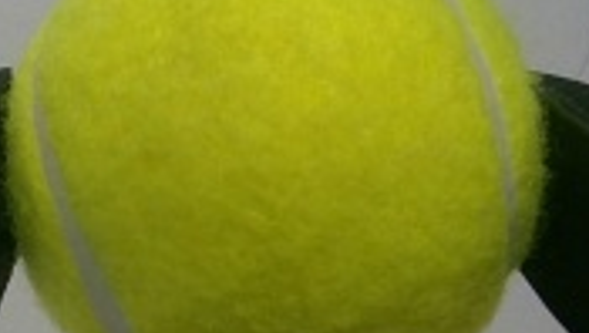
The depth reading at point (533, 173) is 94 mm.
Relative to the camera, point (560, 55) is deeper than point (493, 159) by 149 mm.
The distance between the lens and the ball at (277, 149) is 75 mm.
